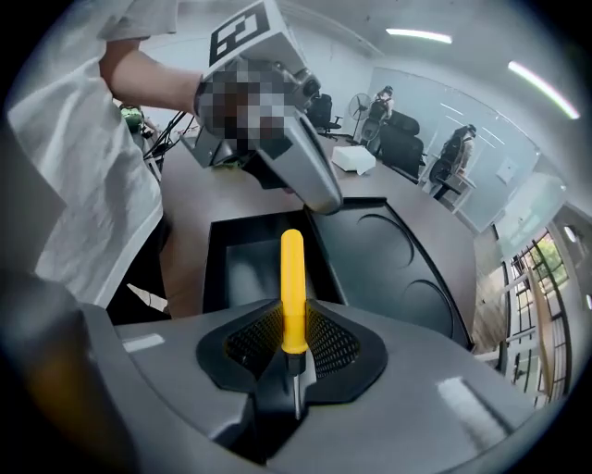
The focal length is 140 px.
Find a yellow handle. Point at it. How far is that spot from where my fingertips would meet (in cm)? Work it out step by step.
Where the fingertips would meet: pixel (287, 298), depth ≈ 10.7 cm
Yellow handle: pixel (292, 243), depth ≈ 12.7 cm
Ahead = object depth - fingertip depth = 12.7 - 10.7 = 2.0 cm
Right of the fingertips ≈ 0.4 cm
Down from the fingertips ≈ -4.4 cm
Distance = sqrt(ahead^2 + right^2 + down^2) = sqrt(2.0^2 + 0.4^2 + (-4.4)^2) = 4.8 cm
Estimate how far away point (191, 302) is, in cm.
14.6
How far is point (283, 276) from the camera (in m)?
0.12
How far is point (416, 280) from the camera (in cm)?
12.2
